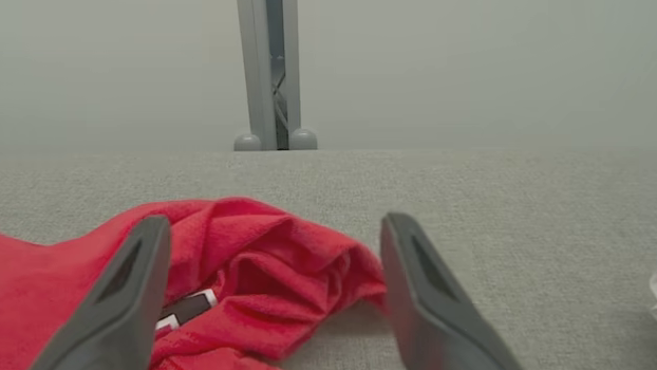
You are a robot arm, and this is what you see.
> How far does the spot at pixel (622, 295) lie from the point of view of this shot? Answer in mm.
275 mm
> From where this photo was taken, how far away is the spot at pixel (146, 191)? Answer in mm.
354 mm
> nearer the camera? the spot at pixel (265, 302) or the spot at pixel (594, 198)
The spot at pixel (265, 302)
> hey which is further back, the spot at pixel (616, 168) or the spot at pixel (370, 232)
The spot at pixel (616, 168)
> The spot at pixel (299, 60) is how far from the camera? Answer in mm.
683 mm
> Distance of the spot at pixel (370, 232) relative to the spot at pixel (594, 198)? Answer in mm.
155 mm
